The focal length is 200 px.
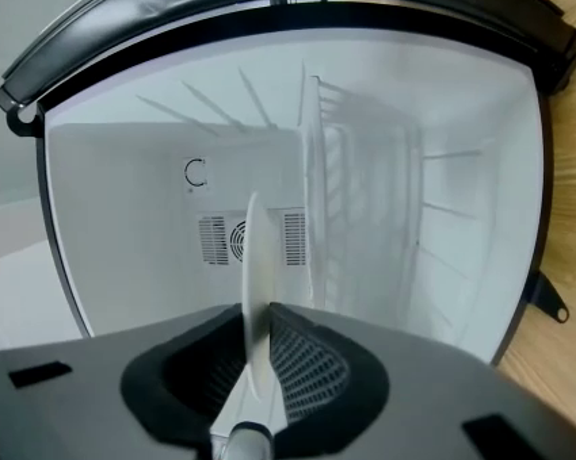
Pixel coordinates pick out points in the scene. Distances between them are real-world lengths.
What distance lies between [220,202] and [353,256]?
0.755 ft

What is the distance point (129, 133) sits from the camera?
16.6cm

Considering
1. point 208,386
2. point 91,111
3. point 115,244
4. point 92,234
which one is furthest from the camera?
point 115,244

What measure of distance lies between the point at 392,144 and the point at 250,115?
0.202m

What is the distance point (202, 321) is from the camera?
83 millimetres

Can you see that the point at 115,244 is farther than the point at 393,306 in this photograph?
No

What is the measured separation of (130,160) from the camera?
202 mm

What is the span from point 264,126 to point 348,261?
9.49 inches

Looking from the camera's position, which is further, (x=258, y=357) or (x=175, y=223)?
(x=175, y=223)

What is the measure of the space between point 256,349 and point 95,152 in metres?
0.237

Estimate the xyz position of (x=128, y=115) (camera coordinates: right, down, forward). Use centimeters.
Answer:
(-13.8, -9.9, 12.9)

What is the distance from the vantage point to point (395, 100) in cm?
15.7

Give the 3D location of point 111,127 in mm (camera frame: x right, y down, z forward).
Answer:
(-170, -98, 140)

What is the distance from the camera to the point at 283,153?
28.8cm

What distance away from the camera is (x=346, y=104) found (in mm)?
171

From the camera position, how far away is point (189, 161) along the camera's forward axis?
0.292 metres

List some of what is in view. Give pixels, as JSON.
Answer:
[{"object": "plate", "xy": [256, 248]}]

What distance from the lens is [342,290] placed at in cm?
34.8
